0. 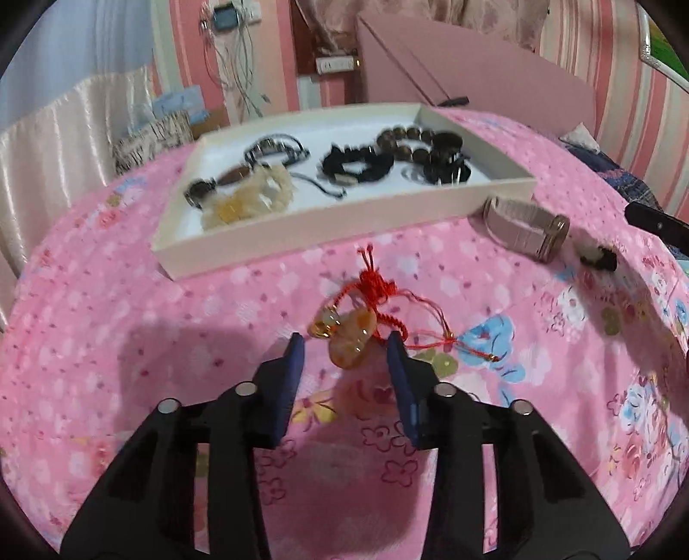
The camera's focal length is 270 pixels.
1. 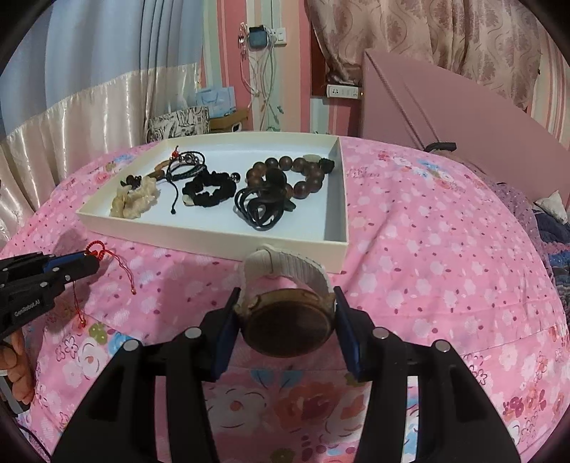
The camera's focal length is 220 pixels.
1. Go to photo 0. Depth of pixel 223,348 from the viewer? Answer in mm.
136
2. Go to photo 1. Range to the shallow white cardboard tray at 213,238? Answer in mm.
165
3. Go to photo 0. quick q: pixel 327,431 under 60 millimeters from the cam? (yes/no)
no
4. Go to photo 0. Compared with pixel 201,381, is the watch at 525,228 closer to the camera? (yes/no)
no
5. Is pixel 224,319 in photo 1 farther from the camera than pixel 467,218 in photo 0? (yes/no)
no
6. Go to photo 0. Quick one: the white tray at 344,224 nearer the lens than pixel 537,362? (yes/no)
no
